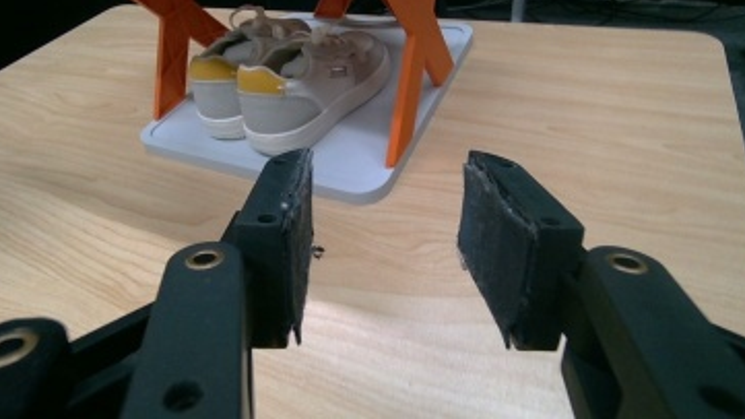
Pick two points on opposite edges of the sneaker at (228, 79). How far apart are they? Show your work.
Actual span ≈ 10.3 cm
Edge pixels: (203, 121), (266, 17)
Span in the image = sqrt((266 - 203)^2 + (121 - 17)^2) = 122 px
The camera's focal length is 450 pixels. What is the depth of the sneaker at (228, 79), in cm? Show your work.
Distance from the camera = focal length * actual span / span in the image = 450 * 10.3 / 122 = 38.0 cm
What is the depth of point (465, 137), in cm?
34.7
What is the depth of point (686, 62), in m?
0.376
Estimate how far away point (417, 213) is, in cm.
29.7
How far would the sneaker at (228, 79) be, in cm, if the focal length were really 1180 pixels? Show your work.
Distance from the camera = focal length * actual span / span in the image = 1180 * 10.3 / 122 = 99.6 cm
